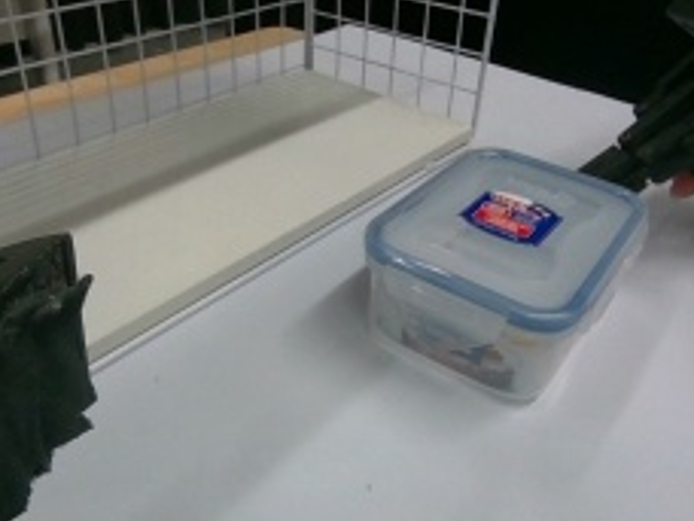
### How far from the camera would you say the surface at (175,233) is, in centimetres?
32.7 cm.

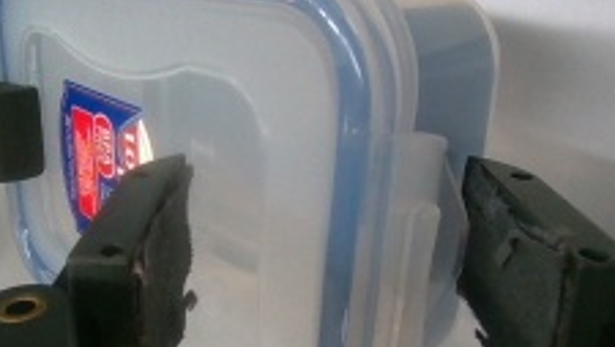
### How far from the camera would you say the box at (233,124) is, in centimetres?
9.0 cm.

